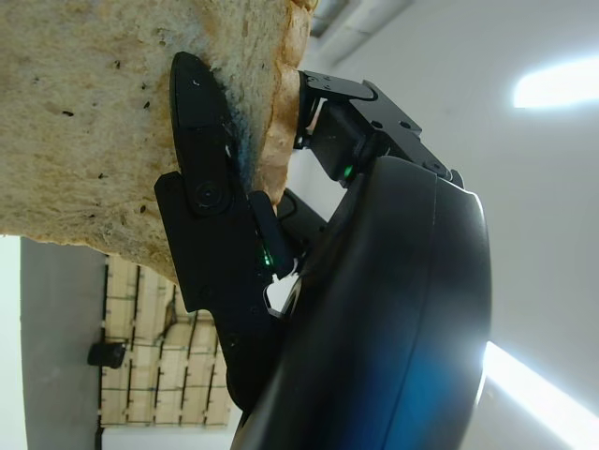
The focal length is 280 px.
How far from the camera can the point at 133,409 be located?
108.32 inches

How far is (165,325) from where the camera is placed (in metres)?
2.747

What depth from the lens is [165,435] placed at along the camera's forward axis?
2.803 metres

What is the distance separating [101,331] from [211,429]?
1.502 meters

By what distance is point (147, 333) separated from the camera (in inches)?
107.08

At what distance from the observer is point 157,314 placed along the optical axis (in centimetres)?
273.2

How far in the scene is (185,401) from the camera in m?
2.821

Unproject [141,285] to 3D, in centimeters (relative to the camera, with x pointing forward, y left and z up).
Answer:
(270.0, 143.7, -61.1)

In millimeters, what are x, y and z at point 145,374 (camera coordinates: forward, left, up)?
(2740, 1427, -1491)

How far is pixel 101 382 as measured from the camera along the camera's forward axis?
8.782ft

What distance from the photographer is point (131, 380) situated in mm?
2721

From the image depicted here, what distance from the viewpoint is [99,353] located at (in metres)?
2.490

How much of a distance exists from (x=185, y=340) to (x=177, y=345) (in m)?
0.089

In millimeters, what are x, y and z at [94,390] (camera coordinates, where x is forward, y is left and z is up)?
(2572, 1829, -1560)
